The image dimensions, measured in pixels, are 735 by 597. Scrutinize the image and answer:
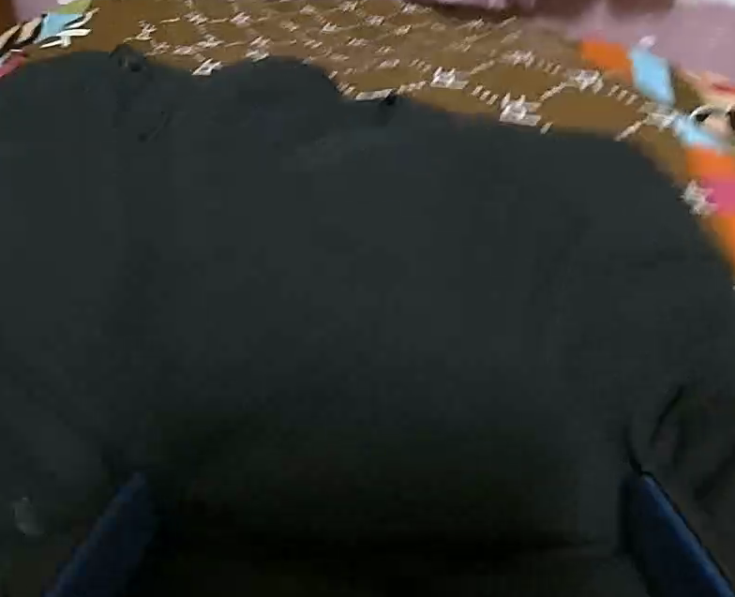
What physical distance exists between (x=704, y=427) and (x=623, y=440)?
2.3 cm

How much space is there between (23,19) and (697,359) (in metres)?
1.50

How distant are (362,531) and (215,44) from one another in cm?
66.8

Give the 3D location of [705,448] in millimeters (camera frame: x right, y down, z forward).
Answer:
(77, 34, 112)

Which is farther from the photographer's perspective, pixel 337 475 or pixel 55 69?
pixel 55 69

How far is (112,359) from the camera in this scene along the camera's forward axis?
0.430 feet

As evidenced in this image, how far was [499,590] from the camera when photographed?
9.5cm

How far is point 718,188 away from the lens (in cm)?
28.8

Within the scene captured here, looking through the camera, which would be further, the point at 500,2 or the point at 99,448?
the point at 500,2

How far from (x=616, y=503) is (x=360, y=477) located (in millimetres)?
53

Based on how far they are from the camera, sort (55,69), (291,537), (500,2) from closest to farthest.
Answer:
(291,537)
(55,69)
(500,2)

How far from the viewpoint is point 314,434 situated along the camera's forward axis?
0.11m

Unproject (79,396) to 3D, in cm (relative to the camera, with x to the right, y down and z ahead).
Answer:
(-7.0, 2.3, 12.5)

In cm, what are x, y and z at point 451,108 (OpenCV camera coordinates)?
(5.6, -13.0, 37.7)

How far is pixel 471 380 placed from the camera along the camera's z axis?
118 mm

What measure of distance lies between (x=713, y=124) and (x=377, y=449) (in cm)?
75.1

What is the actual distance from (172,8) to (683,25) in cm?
85.6

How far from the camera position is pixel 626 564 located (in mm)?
96

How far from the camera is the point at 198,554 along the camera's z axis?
10.4cm

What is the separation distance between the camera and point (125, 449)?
11.7 centimetres

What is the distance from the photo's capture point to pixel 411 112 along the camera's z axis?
8.96 inches

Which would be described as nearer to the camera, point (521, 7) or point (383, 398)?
point (383, 398)

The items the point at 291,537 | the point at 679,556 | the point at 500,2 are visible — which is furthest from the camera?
the point at 500,2
